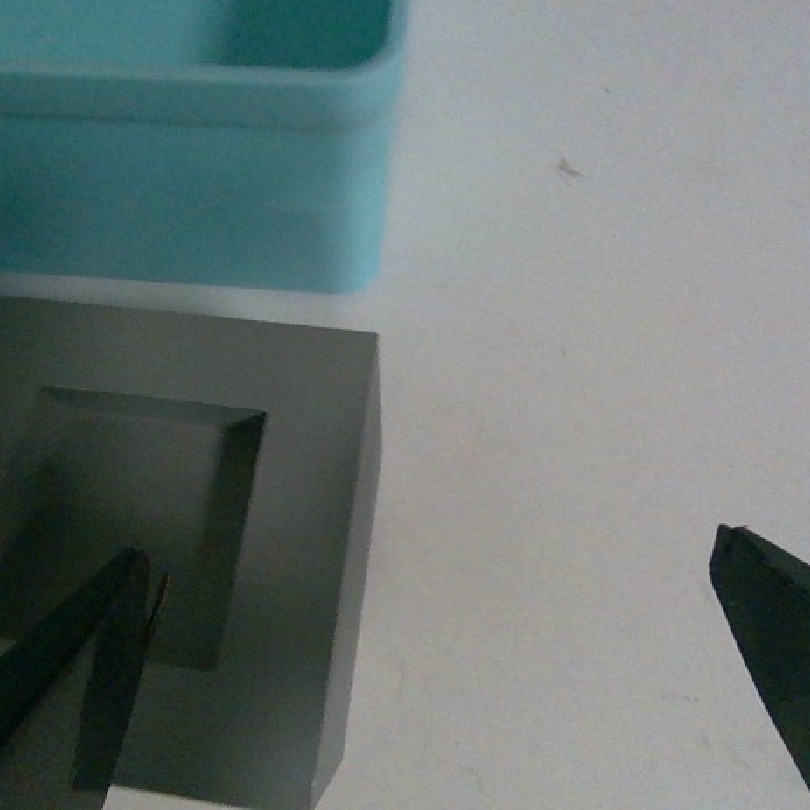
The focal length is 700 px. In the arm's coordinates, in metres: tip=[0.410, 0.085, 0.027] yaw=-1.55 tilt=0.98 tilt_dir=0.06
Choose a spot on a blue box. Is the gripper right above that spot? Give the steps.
Blue box: at (182, 126)
Going straight down, the gripper lands at: (394, 642)
Error right in the image ≈ -0.046 m
Error up in the image ≈ 0.096 m
Image right, in the arm's axes = (cos(yaw), sin(yaw)) = (cos(-1.55), sin(-1.55)) = (0.021, -1.000)
Image up, in the arm's axes = (-sin(yaw), cos(yaw)) = (1.000, 0.021)
Move = error right * image right + error up * image up = -0.046 * (0.021, -1.000) + 0.096 * (1.000, 0.021) = (0.095, 0.048) m
New position = tip + move = (0.410, 0.085) + (0.095, 0.048) = (0.505, 0.133) m
Length of the move = sqrt(0.095^2 + 0.048^2) = 0.106 m
Lined up (within 0.02 m)? 0.106 >= 0.02, so no
